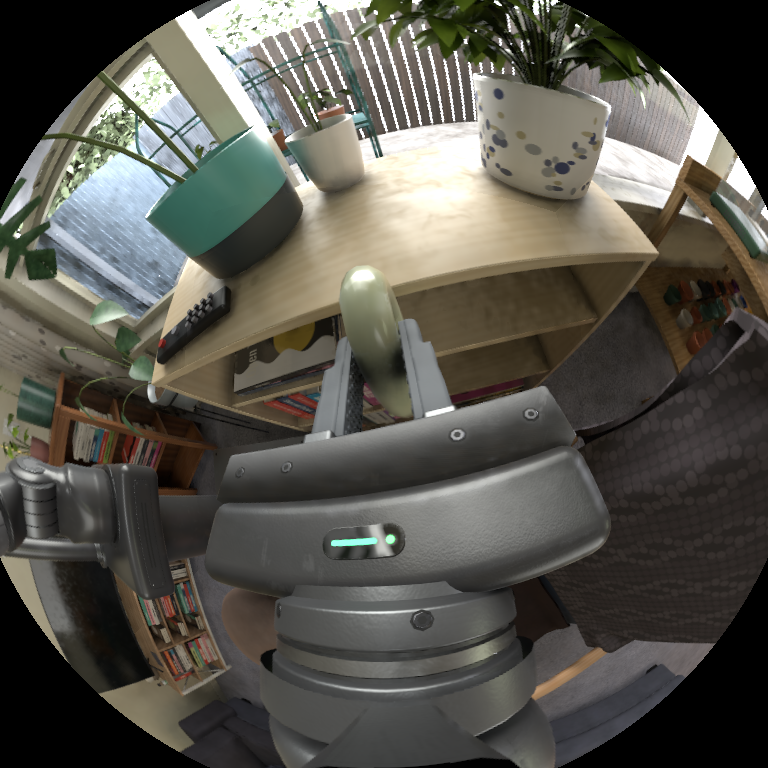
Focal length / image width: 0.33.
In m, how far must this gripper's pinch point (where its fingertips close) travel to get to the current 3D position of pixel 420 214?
0.205

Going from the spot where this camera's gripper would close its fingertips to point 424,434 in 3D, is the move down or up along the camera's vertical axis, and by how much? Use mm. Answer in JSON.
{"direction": "down", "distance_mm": 39}

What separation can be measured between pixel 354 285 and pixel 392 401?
0.222 feet

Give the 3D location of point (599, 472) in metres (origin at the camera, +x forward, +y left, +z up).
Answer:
(0.267, -0.322, -0.132)

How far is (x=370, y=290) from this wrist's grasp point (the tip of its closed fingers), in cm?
4.2

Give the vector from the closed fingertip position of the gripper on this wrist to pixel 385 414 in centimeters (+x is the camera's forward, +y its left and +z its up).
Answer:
(65.6, -0.7, -12.3)

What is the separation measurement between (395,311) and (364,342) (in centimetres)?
7.8

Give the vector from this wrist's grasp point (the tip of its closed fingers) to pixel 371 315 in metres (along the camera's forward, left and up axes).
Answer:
(-0.038, 0.004, 0.006)

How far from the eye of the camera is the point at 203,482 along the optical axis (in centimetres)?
114.7

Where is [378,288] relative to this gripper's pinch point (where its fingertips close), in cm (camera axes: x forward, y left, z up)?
(-3.5, 0.0, 2.0)

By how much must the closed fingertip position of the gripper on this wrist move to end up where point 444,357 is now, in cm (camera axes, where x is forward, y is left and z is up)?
(53.4, -17.0, 4.7)

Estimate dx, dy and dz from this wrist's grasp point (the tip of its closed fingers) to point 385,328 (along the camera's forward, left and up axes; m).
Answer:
(-0.035, -0.003, 0.000)

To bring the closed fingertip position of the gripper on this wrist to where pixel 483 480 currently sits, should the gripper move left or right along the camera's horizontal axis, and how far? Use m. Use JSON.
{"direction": "right", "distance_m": 0.024}

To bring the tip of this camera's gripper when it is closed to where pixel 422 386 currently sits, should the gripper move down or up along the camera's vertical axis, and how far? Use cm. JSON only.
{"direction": "down", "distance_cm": 2.7}

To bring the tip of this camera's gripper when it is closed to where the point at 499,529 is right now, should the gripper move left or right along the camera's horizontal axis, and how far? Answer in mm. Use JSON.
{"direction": "right", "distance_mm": 25}

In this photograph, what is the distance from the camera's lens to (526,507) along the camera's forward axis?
42mm

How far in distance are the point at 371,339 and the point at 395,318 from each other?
0.271ft

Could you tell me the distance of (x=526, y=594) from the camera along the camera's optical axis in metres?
0.439

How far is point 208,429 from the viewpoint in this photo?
1.239 metres

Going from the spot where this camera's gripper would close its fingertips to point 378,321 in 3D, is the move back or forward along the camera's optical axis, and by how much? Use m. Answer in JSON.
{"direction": "back", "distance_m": 0.038}
